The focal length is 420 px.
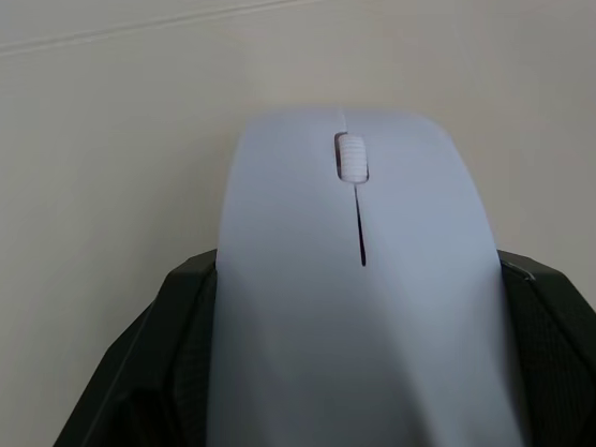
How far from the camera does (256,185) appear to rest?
9.2 centimetres

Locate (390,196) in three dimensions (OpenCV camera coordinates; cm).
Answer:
(2.0, -0.6, 8.9)

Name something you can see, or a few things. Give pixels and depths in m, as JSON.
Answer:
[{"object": "mouse", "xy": [357, 283], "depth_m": 0.078}]

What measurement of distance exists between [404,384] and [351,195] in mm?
38

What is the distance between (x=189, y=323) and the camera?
69 mm

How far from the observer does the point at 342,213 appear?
0.086 m

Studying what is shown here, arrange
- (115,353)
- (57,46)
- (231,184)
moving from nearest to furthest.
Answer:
(115,353), (231,184), (57,46)

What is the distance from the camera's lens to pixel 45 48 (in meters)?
0.145

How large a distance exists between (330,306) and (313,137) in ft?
0.136

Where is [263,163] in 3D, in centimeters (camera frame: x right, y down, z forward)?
(-0.8, -1.4, 9.6)

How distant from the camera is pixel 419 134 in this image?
4.04 inches

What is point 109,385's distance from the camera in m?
0.063

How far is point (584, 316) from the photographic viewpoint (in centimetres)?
6.6

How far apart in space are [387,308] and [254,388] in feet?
0.090

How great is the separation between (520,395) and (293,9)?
145 mm

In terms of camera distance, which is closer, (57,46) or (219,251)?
(219,251)

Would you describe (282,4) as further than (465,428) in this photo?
Yes

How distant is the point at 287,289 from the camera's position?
0.079 m
